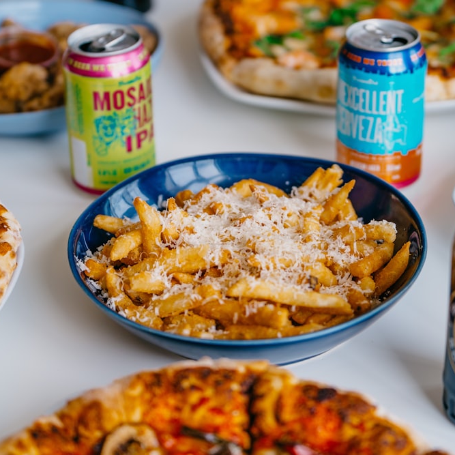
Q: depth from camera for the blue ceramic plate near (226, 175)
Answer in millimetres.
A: Roughly 939 millimetres.
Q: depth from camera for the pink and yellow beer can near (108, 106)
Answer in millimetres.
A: Roughly 932 millimetres.
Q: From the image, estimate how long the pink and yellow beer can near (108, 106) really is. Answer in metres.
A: Roughly 0.123 metres.
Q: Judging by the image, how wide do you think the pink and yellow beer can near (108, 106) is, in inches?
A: Roughly 2.6 inches.
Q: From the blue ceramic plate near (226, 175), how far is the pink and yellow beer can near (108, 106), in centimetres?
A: Roughly 10.2 centimetres.
